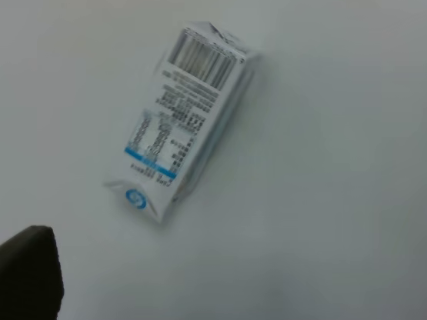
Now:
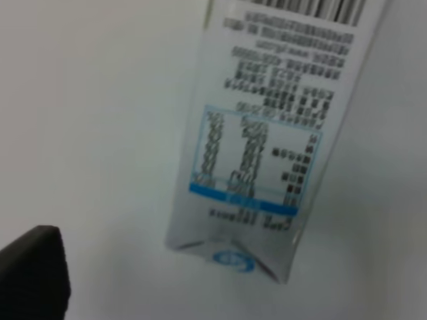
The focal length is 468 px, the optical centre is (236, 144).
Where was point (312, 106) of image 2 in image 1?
[194, 122]
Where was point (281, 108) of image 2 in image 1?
[180, 119]
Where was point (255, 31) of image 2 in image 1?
[175, 80]
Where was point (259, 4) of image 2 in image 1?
[180, 68]
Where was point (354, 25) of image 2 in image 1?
[219, 89]
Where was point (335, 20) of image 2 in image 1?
[211, 85]
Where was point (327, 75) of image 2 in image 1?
[203, 109]
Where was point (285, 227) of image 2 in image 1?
[167, 184]
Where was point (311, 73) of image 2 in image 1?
[197, 106]
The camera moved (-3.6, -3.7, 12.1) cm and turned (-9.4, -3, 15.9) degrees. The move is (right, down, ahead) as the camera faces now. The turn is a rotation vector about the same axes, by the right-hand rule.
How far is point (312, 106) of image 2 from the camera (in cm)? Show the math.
Same point in image 1: (194, 122)
Lens distortion: small
Corrected for the turn = (194, 122) rotated by (9.4, 3, -15.9) degrees = (203, 54)
Disparity in x = 203 - 312 = -109 px
Pixels from centre = 203 - 236 = -33 px
Depth = (focal length · move right - pixels from centre · move ahead) / disparity = (468 · (-3.6) - (-33) · 12.1) / (-109) = (-1684.8 - (-399.3)) / (-109) = -1285.5 / (-109) = 11.8 cm
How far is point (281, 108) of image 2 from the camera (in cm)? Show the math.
Same point in image 1: (180, 119)
Lens distortion: small
Corrected for the turn = (180, 119) rotated by (9.4, 3, -15.9) degrees = (188, 55)
Disparity in x = 188 - 281 = -93 px
Pixels from centre = 188 - 236 = -48 px
Depth = (focal length · move right - pixels from centre · move ahead) / disparity = (468 · (-3.6) - (-48) · 12.1) / (-93) = (-1684.8 - (-580.8)) / (-93) = -1104 / (-93) = 11.9 cm
